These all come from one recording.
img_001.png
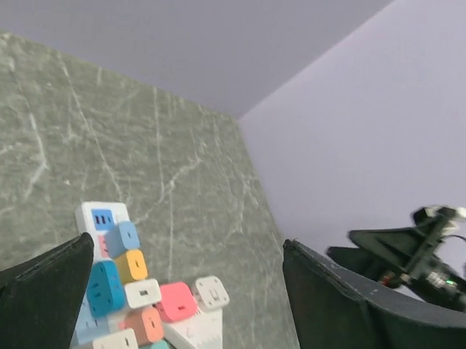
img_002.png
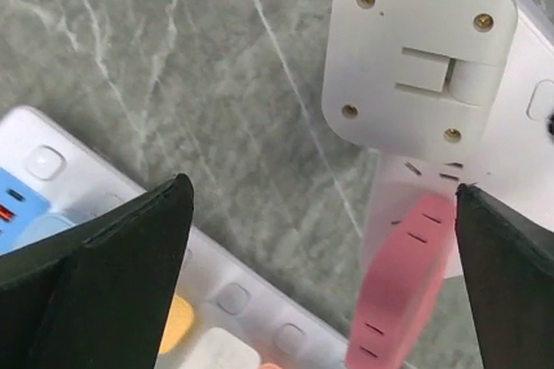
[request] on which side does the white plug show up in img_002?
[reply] right
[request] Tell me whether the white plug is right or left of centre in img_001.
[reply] left
